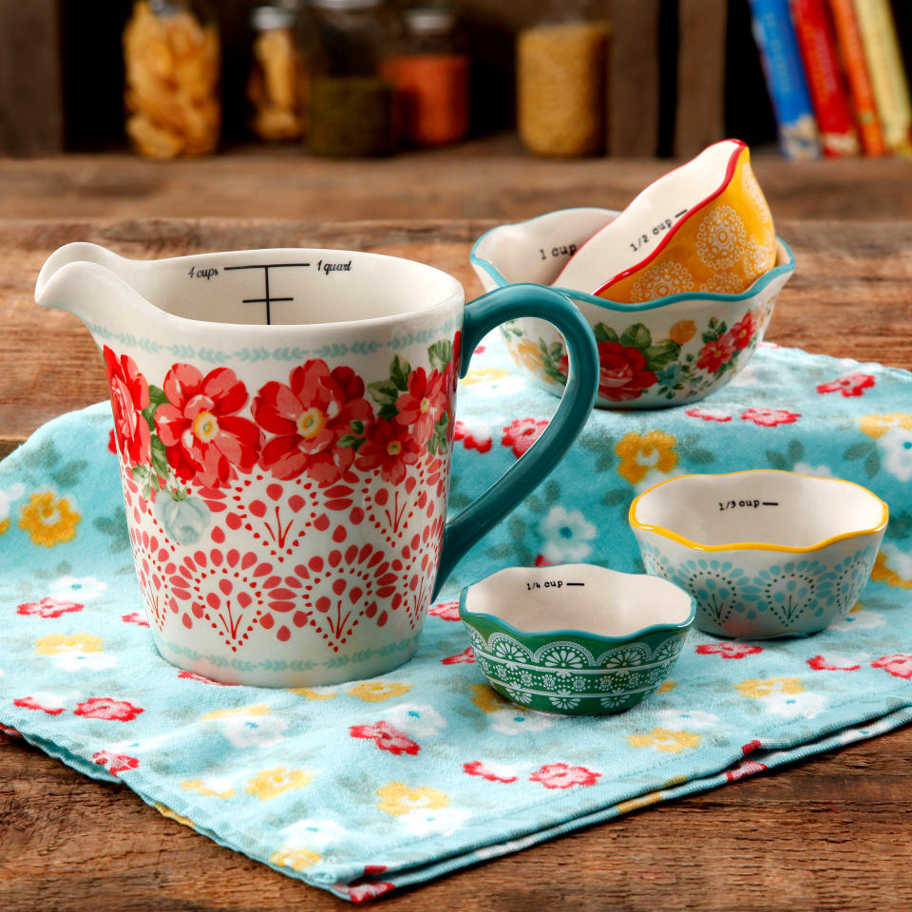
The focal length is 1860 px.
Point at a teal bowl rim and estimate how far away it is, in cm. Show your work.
Location: (639, 306)
Opposite edges: (468, 257), (788, 275)
Size in pixels = √((788 - 468)² + (275 - 257)²) = 321 px
Real size ≈ 13.2 cm
Distance = focal length × real size / size in pixels = 1860 × 13.2 / 321 = 76.5 cm
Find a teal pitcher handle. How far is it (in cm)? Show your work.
Location: (557, 427)
Opposite edges: (434, 598), (557, 293)
Size in pixels = √((557 - 434)² + (598 - 293)²) = 329 px
Real size ≈ 12.1 cm
Distance = focal length × real size / size in pixels = 1860 × 12.1 / 329 = 68.4 cm
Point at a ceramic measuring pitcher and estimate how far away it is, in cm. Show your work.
Location: (297, 445)
Opposite edges: (195, 255), (411, 654)
Size in pixels = √((411 - 195)² + (654 - 255)²) = 454 px
Real size ≈ 15.9 cm
Distance = focal length × real size / size in pixels = 1860 × 15.9 / 454 = 65.1 cm
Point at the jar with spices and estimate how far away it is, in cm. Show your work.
Location: (430, 79)
Opposite edges: (426, 9), (435, 144)
Size in pixels = √((435 - 426)² + (144 - 9)²) = 135 px
Real size ≈ 11.9 cm
Distance = focal length × real size / size in pixels = 1860 × 11.9 / 135 = 164.0 cm
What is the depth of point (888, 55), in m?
1.512
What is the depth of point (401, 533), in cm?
66.4
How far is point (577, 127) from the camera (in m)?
1.598
